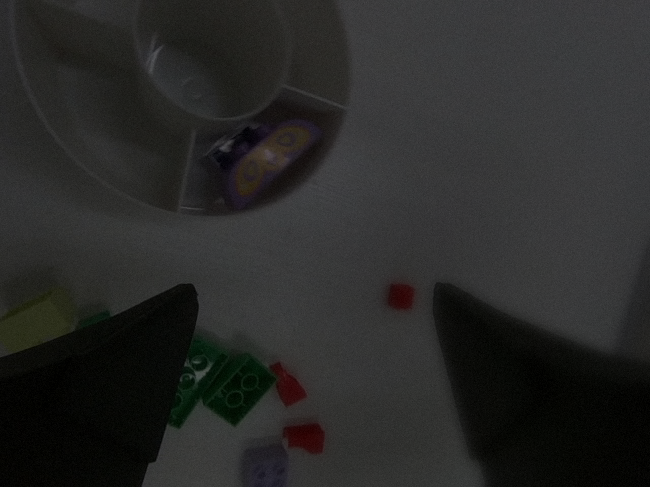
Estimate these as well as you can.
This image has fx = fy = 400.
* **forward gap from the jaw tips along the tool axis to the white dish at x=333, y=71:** 130 millimetres.
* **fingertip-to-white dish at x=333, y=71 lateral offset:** Right 9 millimetres.
